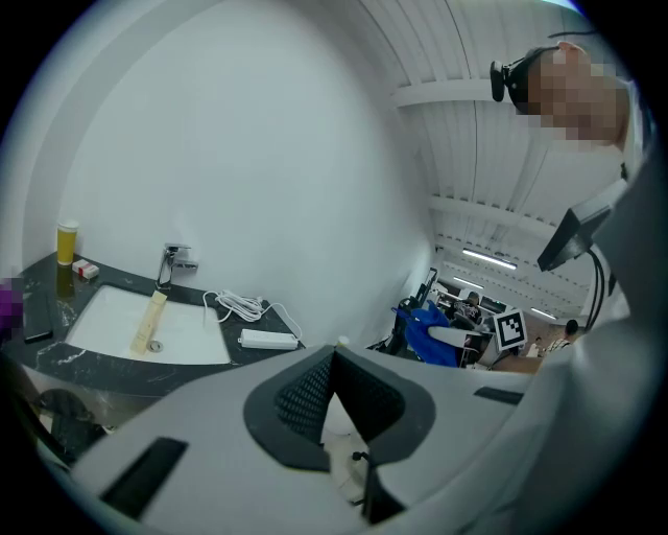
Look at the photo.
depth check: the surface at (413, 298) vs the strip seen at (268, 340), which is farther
surface at (413, 298)
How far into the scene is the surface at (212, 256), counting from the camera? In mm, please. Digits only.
808
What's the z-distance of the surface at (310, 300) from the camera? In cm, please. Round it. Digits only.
154
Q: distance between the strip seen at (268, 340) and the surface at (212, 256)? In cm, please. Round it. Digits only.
62
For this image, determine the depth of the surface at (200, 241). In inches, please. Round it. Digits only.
29
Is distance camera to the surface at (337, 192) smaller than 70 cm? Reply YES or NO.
NO
